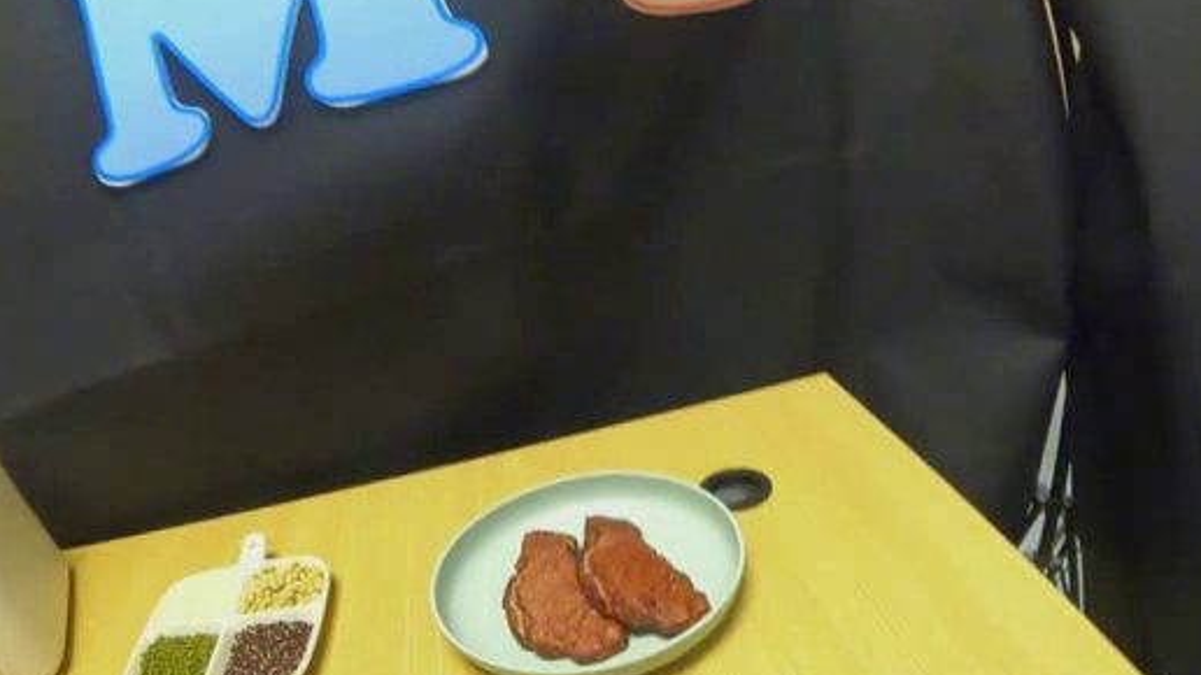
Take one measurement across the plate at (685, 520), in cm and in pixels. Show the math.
True size ~ 19.0 cm
Opposite edges: (436, 620), (741, 544)
Apparent size = sqrt((741 - 436)**2 + (620 - 544)**2) = 314 px
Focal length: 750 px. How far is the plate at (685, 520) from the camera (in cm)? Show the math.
Distance from the camera = focal length * true size / apparent size = 750 * 19.0 / 314 = 45.4 cm
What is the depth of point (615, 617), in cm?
40.0
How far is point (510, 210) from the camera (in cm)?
58.6
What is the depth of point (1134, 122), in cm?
44.5
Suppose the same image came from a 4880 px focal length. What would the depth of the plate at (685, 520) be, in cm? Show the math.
Distance from the camera = focal length * true size / apparent size = 4880 * 19.0 / 314 = 295.3 cm
